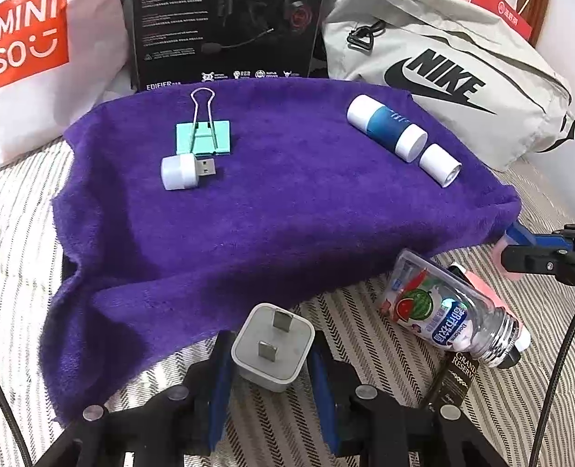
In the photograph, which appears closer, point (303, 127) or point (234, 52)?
point (303, 127)

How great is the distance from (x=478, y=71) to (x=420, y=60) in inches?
2.95

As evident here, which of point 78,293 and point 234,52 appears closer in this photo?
point 78,293

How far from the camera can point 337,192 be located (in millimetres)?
201

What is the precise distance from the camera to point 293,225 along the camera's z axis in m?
0.174

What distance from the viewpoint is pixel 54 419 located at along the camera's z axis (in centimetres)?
8.1

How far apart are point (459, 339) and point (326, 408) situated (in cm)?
8.8

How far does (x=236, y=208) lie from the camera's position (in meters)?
0.178

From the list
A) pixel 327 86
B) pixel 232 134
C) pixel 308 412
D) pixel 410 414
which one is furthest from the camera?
pixel 327 86

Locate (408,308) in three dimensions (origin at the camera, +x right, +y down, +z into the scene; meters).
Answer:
(0.062, 0.036, 0.132)

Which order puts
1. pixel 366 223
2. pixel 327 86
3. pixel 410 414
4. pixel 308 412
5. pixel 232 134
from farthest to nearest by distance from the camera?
1. pixel 327 86
2. pixel 232 134
3. pixel 366 223
4. pixel 308 412
5. pixel 410 414

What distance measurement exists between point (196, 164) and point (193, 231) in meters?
0.045

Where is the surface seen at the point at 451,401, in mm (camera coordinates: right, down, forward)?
(88, 83, 110)

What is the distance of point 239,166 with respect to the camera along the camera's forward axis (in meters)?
0.204

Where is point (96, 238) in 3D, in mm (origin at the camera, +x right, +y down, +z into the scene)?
(-92, 0, 116)

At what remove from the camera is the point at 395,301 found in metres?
0.135

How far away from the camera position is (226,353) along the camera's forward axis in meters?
0.093

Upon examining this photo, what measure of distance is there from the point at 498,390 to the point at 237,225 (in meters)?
0.200

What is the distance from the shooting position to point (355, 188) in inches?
8.17

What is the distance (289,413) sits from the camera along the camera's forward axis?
0.110 m

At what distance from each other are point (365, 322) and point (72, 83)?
1.018 feet

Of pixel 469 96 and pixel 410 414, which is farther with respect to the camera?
pixel 469 96

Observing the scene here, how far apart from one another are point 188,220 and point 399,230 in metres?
0.121
